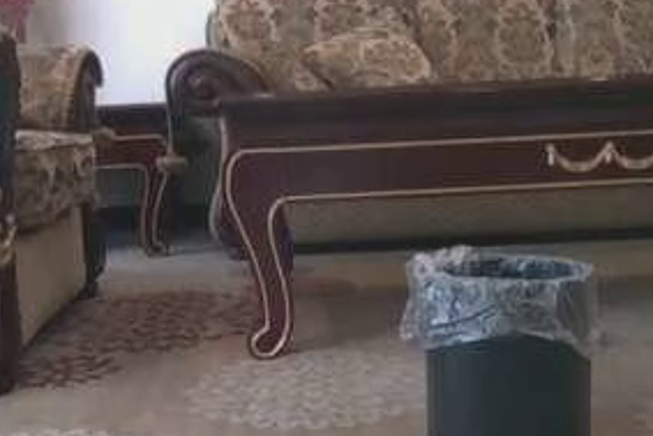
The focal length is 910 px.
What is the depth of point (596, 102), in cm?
167.6
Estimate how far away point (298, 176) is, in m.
1.722
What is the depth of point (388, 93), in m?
1.650
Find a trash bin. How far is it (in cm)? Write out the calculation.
Pixel: (501, 321)
Endpoints: (427, 365), (588, 368)
Apparent size = √((588 − 427)² + (368 − 365)²) = 161 px
True size ≈ 19.8 cm
Distance = focal length × true size ÷ apparent size = 910 × 19.8 ÷ 161 = 111.9 cm
